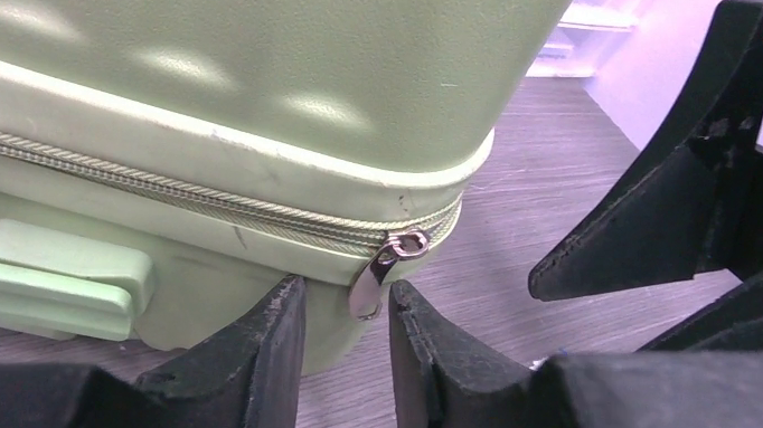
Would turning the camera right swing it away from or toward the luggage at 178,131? Away from.
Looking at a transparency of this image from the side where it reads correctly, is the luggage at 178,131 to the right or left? Left.
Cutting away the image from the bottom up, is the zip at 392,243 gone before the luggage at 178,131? Yes.
